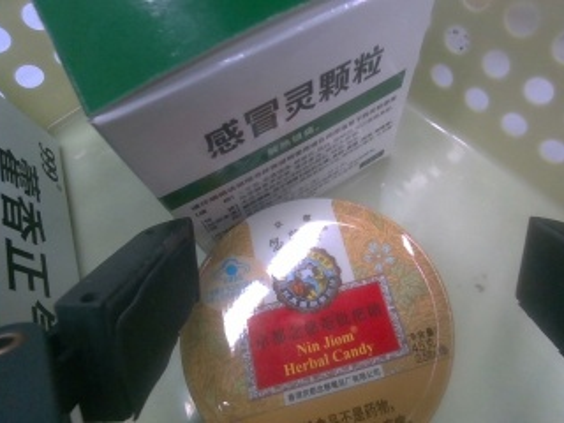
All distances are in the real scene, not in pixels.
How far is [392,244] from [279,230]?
1.25 inches

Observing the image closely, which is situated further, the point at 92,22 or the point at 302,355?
the point at 302,355

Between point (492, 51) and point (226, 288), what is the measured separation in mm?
105

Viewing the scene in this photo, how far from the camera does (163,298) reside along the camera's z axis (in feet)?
0.246

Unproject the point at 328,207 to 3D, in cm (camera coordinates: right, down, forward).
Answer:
(1.4, -0.1, 11.0)

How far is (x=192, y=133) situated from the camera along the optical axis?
0.259 feet

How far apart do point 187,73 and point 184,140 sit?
1.5 cm

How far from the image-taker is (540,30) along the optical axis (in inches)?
3.78

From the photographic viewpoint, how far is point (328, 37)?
3.00 inches

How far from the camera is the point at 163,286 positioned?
7.5cm

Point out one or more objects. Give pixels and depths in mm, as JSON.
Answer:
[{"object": "green-and-white box", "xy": [254, 97], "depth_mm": 79}, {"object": "round candy tin", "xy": [316, 318], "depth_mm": 99}]

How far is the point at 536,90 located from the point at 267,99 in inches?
3.31

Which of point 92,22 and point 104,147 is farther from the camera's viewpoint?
point 104,147

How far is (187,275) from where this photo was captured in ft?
0.278

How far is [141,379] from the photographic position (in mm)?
67

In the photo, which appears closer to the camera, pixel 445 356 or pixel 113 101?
pixel 113 101

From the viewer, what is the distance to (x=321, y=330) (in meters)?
0.097

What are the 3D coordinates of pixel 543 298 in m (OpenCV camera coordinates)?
(0.059, 0.020, 0.080)
